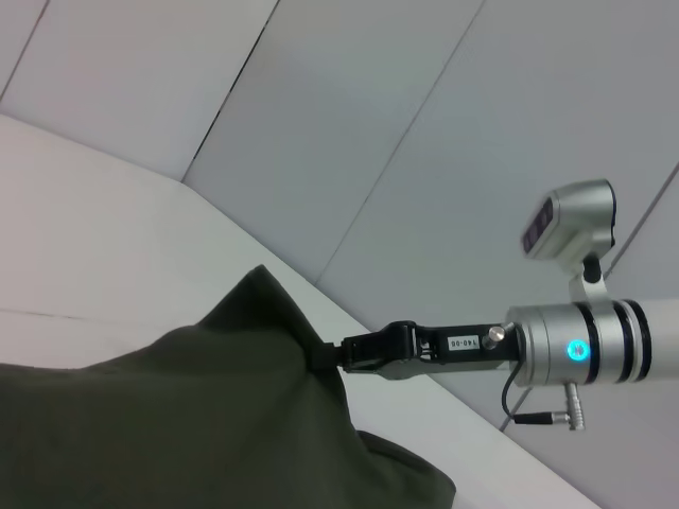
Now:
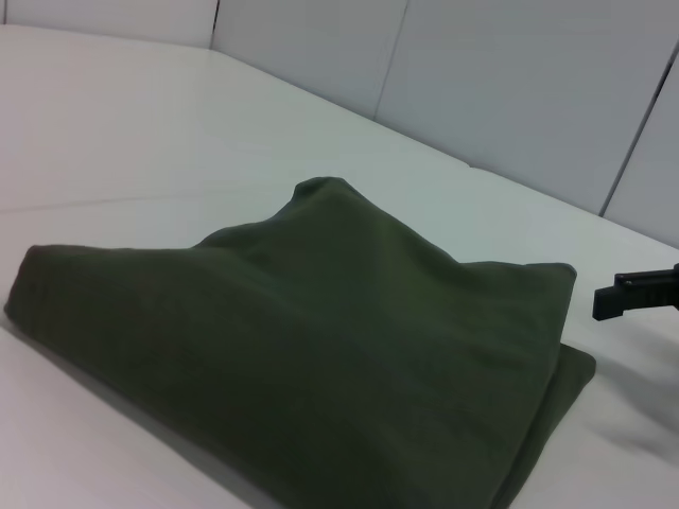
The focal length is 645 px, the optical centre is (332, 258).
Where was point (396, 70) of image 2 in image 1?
[345, 247]
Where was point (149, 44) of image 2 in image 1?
[125, 163]
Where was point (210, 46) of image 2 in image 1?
[183, 178]
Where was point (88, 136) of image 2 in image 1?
[44, 243]
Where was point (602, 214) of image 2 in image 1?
[502, 429]
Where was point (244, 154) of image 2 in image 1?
[188, 293]
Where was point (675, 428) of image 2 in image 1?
out of view
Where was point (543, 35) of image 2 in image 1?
[479, 254]
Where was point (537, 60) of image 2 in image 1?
[469, 274]
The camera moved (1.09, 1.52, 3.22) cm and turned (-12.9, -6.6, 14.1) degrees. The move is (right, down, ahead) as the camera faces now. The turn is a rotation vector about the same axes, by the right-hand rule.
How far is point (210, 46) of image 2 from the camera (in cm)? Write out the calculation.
In image 1: (183, 178)
Lens distortion: small
Corrected for the turn = (183, 178) rotated by (12.9, 6.6, -14.1) degrees = (220, 60)
Disparity in y = 60 - 46 = 14 px
Pixels from centre = 60 - 258 = -198 px
Depth = (focal length * move down - pixels from centre * move ahead) / disparity = (645 * 1.52 - (-198) * 3.22) / 14 = (980.4 - (-637.56)) / 14 = 1617.96 / 14 = 115.6 cm
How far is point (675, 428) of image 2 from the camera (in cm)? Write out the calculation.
In image 1: out of view, so can't triangulate
Depth: about 38.7 cm
